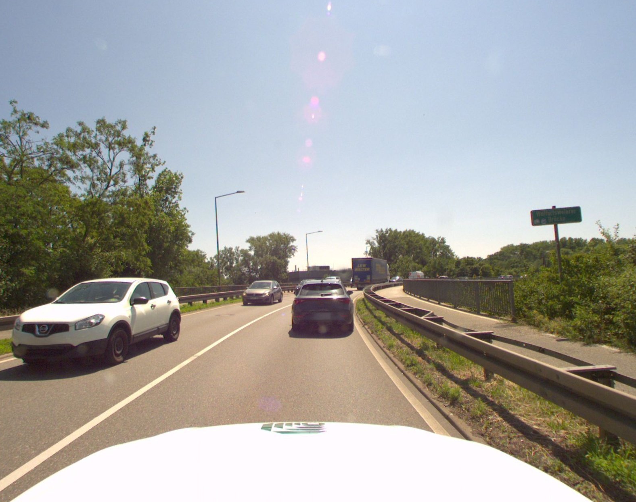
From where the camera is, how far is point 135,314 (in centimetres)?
739

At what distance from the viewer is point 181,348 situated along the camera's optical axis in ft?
27.0

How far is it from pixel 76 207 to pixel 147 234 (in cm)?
436

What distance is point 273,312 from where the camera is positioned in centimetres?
1721

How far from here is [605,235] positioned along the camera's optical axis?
8.63m

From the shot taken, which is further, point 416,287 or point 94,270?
point 416,287

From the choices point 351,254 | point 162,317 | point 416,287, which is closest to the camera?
point 162,317

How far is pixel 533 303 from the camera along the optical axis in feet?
30.0

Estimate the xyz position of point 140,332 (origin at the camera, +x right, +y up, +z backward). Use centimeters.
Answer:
(-362, -164, -756)

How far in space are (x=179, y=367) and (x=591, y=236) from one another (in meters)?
8.87

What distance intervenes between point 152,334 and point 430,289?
13939mm

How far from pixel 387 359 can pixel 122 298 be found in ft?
20.5

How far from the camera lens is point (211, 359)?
7.00 meters

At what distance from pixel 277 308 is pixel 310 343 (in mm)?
10991

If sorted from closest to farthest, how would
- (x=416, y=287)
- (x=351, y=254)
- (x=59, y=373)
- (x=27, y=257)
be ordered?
(x=59, y=373)
(x=27, y=257)
(x=416, y=287)
(x=351, y=254)

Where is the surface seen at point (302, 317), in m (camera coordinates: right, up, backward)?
(-0.45, -1.72, -9.97)

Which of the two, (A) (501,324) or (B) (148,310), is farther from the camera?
(A) (501,324)

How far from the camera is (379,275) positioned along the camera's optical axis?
5370cm

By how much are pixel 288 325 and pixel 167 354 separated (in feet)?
17.5

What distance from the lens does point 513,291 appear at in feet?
34.8

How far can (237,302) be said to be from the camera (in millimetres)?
24624

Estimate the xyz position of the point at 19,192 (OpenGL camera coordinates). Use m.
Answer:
(-11.36, 2.17, -14.07)

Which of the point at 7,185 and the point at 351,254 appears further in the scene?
the point at 351,254
